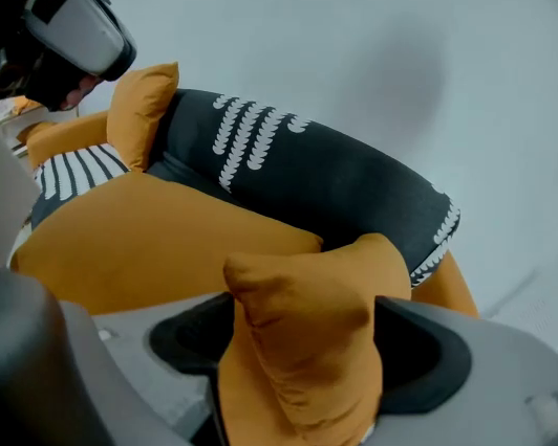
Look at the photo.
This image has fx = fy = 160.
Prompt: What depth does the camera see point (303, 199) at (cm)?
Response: Along the camera's viewing axis, point (303, 199) is 38.2 centimeters out.

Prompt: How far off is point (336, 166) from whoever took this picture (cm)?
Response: In this image, the depth of point (336, 166) is roughly 34.1 centimeters.

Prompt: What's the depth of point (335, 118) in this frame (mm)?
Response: Point (335, 118) lies at roughly 347 millimeters from the camera.

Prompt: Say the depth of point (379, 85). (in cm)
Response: The range from the camera to point (379, 85) is 25.6 centimeters.

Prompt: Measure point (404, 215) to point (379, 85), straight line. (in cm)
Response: A string stretched from point (404, 215) to point (379, 85) would measure 32.4 centimeters.

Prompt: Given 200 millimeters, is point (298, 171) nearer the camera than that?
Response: Nope.

